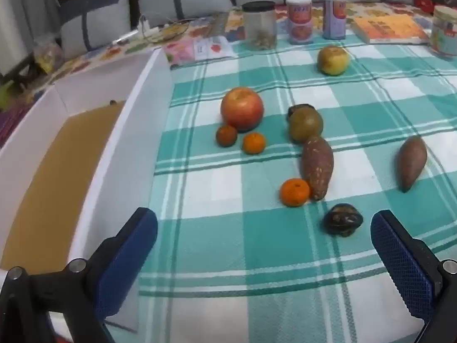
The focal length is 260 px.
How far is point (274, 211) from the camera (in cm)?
28.2
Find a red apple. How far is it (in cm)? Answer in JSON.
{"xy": [241, 108], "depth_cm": 36.9}
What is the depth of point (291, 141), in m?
0.365
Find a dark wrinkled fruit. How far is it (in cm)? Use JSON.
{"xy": [344, 219], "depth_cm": 23.6}
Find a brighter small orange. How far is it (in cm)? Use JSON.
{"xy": [295, 191], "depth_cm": 27.3}
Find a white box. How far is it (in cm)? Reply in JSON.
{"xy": [139, 79], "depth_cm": 36.7}
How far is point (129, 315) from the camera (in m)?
0.181
